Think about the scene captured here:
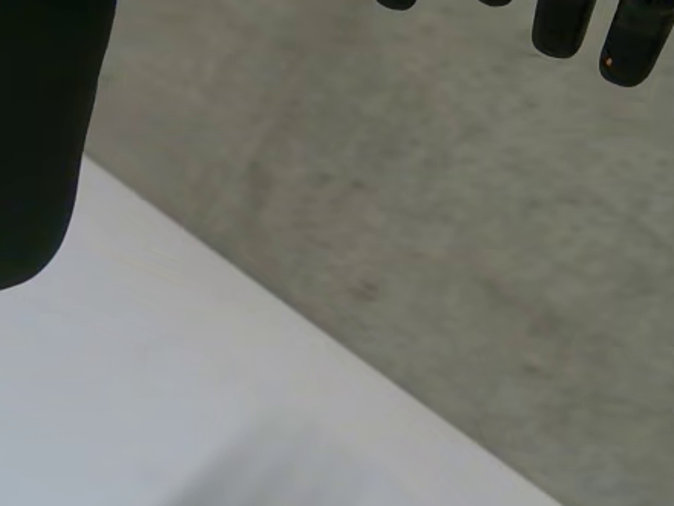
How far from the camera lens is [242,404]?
519 mm

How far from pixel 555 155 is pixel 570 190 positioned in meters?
0.041

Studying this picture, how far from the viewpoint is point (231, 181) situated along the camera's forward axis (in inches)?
28.87

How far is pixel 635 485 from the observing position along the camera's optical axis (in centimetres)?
65.1

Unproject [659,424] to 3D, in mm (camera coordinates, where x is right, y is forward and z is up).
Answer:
(346, 633, -184)

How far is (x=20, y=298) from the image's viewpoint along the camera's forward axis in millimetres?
488

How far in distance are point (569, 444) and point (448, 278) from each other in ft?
0.743

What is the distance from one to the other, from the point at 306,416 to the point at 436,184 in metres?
0.283

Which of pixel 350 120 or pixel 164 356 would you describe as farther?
pixel 350 120

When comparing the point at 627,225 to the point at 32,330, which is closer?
the point at 32,330

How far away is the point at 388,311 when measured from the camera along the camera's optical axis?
0.701 metres

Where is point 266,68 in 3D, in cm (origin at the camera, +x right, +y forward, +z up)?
(-8.1, 69.7, 21.6)

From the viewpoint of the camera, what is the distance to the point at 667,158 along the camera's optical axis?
0.588m

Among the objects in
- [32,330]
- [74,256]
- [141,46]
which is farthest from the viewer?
[141,46]

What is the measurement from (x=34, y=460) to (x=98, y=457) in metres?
0.038

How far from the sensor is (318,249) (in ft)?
2.344

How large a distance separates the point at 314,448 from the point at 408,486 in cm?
9.5

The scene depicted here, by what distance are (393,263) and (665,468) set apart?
0.368 m

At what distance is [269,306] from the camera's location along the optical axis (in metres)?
0.702

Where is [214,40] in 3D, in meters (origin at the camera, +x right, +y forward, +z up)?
(-0.145, 0.711, 0.253)

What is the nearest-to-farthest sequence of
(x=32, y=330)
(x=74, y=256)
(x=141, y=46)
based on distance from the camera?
(x=32, y=330), (x=74, y=256), (x=141, y=46)

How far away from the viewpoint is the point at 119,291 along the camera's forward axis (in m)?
0.571

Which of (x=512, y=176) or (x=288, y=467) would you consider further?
(x=512, y=176)
